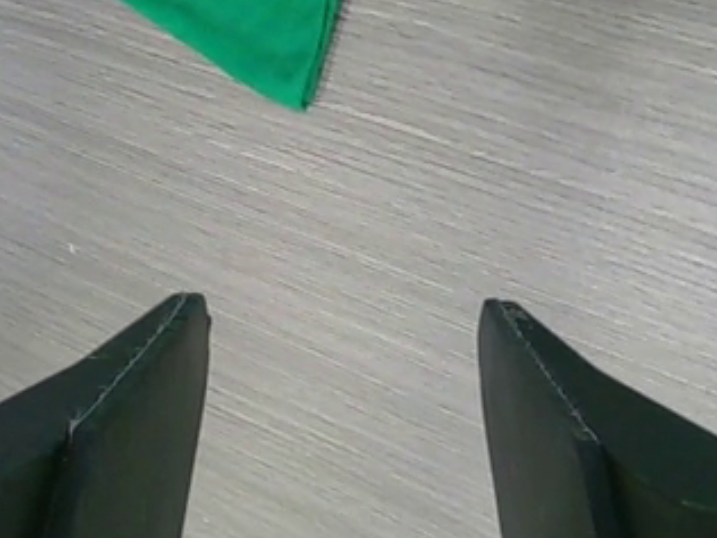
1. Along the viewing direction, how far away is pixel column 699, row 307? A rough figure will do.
Roughly 0.28 metres.
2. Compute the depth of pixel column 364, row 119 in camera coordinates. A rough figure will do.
Roughly 0.30 metres.
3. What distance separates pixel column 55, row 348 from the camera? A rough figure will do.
Roughly 0.43 metres.
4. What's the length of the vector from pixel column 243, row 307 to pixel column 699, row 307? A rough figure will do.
Roughly 0.18 metres.
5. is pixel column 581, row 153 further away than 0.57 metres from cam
No.
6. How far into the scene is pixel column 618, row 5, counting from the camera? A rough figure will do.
Roughly 0.25 metres.
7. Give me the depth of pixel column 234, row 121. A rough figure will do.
Roughly 0.33 metres.
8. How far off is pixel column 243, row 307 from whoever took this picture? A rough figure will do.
Roughly 0.36 metres.
